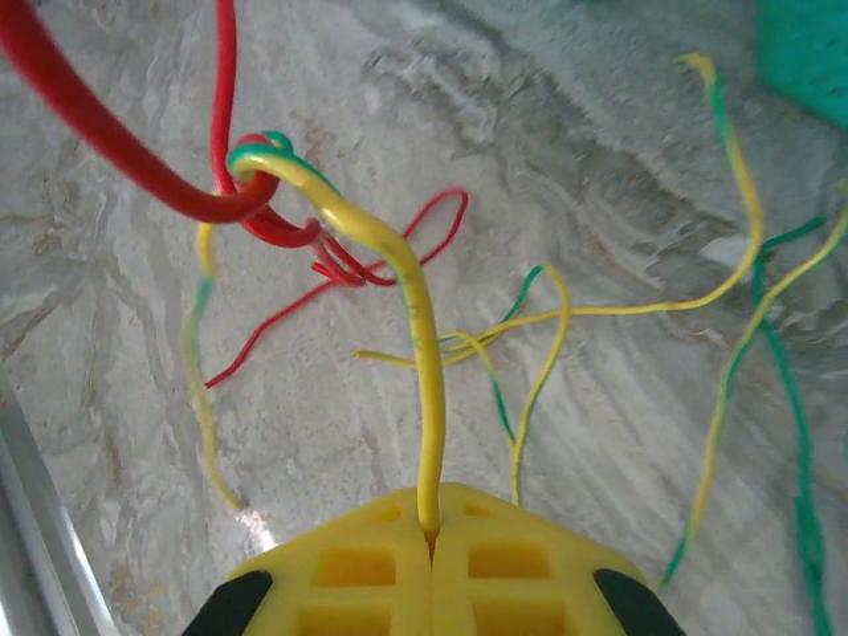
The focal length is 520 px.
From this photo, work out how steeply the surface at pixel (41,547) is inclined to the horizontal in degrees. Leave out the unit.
3
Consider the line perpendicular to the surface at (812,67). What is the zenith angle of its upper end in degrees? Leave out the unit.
74
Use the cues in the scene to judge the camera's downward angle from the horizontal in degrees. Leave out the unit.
64
